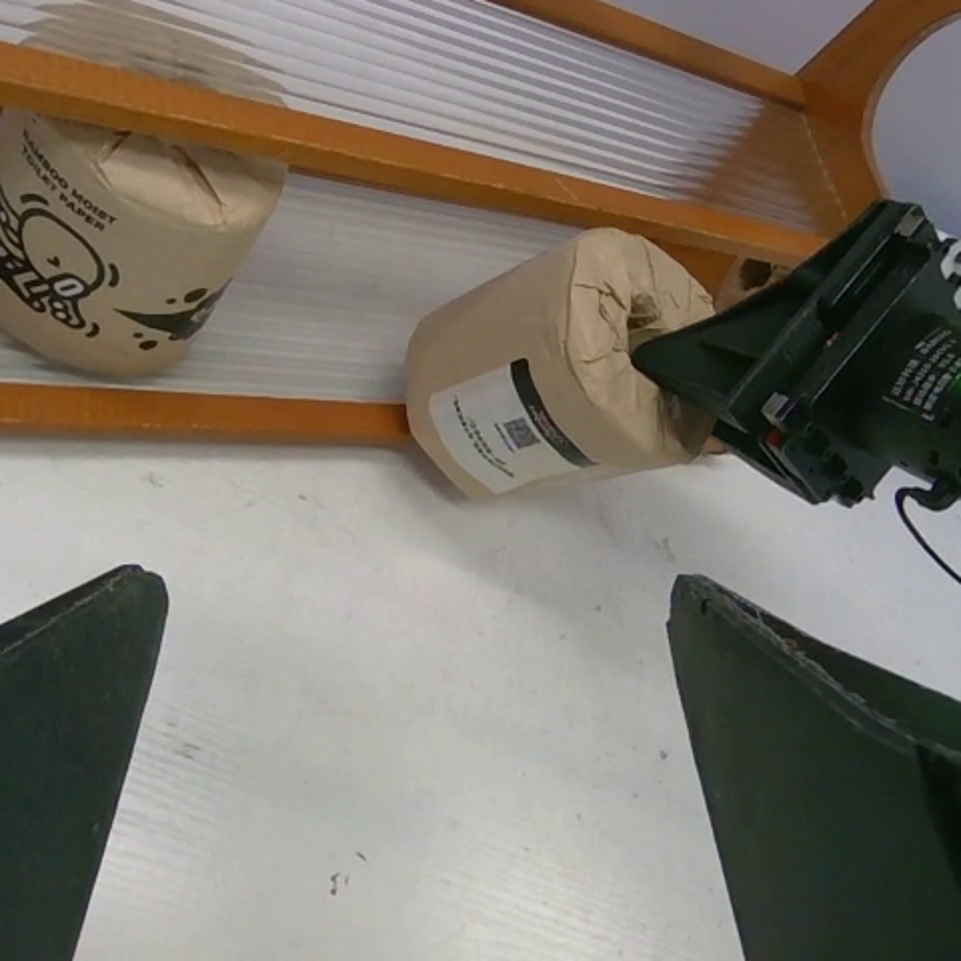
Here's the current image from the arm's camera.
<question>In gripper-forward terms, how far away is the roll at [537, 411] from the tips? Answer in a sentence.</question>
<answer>The forward distance from the fingertips along the approach axis to the roll at [537, 411] is 18cm.</answer>
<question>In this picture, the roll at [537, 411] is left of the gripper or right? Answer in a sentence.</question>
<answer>Relative to the gripper, the roll at [537, 411] is on the right.</answer>
